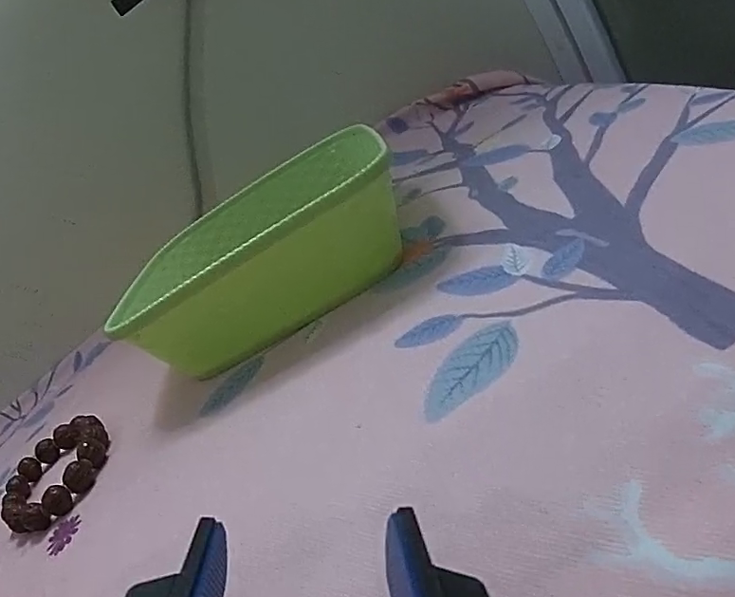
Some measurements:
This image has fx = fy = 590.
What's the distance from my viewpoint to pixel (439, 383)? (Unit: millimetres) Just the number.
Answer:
197
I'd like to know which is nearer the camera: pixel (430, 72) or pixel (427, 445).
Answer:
pixel (427, 445)
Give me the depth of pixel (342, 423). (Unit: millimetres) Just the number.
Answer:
206
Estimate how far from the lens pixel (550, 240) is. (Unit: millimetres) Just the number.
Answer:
236
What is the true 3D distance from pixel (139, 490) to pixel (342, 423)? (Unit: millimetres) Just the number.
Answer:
108
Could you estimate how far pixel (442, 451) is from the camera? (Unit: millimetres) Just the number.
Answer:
170
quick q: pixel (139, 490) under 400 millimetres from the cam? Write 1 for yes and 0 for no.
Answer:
1
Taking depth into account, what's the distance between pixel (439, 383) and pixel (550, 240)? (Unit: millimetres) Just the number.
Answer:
85
